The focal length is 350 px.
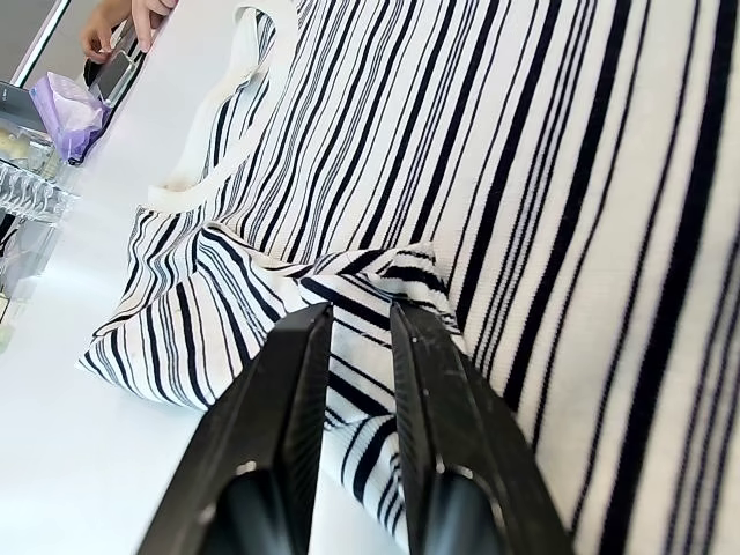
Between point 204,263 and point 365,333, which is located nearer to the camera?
point 365,333

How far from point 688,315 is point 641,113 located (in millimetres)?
50

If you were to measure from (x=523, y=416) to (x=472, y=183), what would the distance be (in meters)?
0.069

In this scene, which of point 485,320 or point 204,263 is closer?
point 485,320

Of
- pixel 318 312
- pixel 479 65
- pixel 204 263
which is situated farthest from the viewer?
pixel 204 263

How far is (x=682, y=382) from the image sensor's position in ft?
0.215

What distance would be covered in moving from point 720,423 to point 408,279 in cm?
7.1

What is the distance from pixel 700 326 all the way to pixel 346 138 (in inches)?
5.50

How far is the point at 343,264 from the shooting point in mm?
106

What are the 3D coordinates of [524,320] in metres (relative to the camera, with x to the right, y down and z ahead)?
(0.037, 0.006, 0.085)

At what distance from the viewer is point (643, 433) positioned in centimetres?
6.7

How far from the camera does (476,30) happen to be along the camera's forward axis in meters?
0.128

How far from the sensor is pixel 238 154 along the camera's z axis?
0.219 metres

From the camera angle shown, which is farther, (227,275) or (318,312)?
(227,275)

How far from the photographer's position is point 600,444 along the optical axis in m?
0.070

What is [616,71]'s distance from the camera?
91mm

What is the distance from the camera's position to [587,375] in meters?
0.075

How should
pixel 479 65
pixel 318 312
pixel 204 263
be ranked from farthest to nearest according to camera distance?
pixel 204 263 → pixel 479 65 → pixel 318 312

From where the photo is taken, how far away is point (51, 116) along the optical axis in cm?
56.1

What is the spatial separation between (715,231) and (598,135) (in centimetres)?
3.6

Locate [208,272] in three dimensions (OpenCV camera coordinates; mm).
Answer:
(-76, -11, 164)

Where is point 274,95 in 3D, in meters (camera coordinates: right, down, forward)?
(-0.059, -0.121, 0.212)
